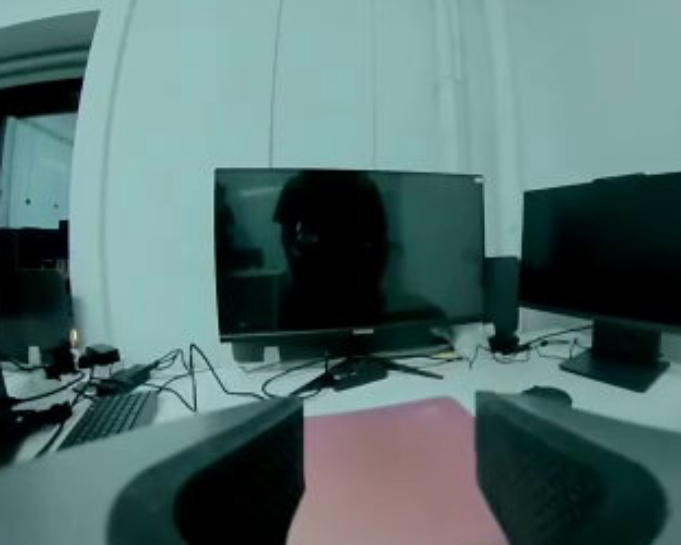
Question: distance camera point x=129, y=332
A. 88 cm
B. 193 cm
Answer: A

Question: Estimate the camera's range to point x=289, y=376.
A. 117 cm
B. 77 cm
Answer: B

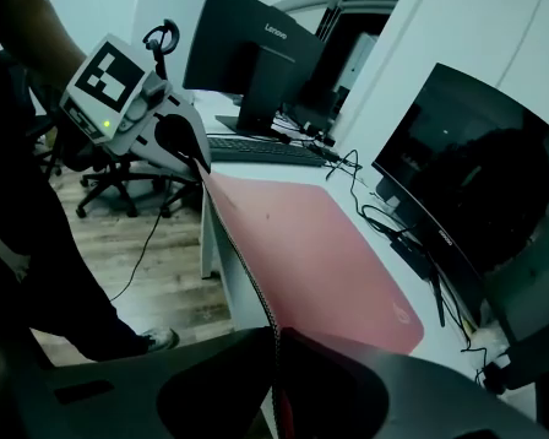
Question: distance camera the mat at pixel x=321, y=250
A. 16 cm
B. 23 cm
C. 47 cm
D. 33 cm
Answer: D

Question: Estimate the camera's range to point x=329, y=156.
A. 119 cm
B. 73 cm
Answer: B

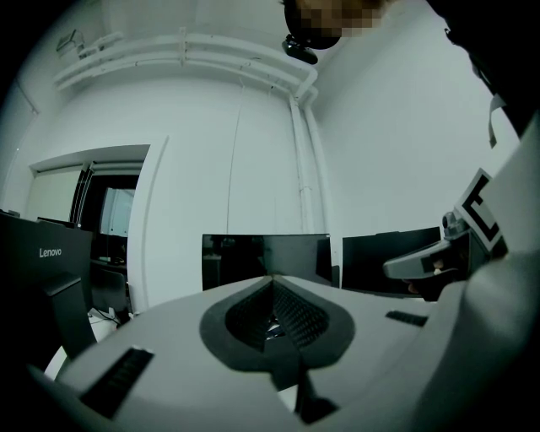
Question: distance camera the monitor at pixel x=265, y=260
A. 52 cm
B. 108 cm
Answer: A

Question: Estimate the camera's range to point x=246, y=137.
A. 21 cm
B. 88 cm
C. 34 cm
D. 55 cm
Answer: B

